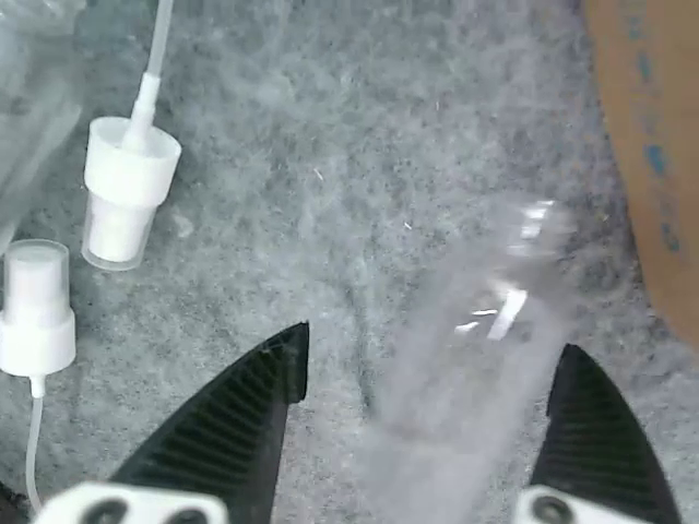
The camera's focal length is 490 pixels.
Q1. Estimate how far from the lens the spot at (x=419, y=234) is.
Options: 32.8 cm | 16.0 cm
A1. 16.0 cm

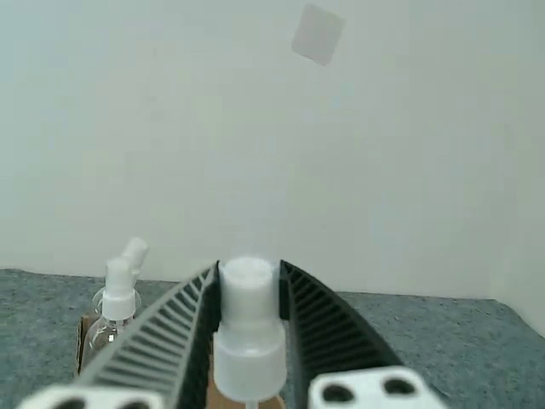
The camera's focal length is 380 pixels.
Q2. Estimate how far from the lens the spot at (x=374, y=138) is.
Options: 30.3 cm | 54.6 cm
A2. 54.6 cm

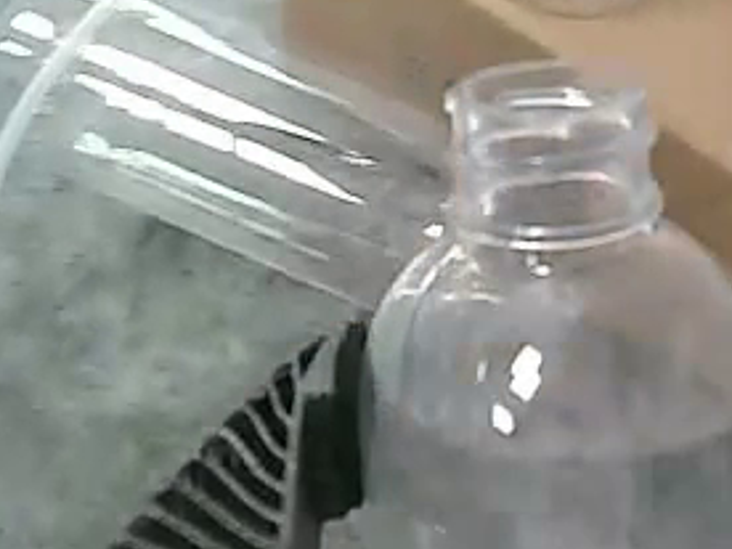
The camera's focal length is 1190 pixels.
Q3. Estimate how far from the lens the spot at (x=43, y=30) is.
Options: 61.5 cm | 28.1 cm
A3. 28.1 cm

